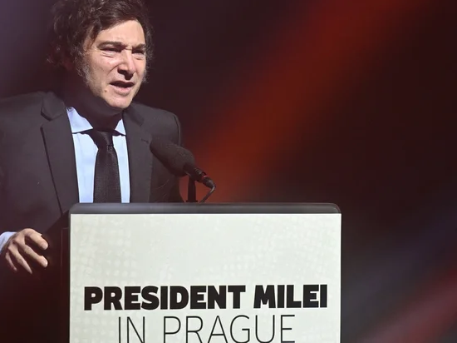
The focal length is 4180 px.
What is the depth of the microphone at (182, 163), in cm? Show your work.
Edge pixels: (151, 151), (213, 181)
True size parallel to the image plane ≈ 13.1 cm
Size in the image = √((213 - 151)² + (181 - 151)²) = 69 px
Depth = focal length × true size / size in the image = 4180 × 13.1 / 69 = 793.6 cm
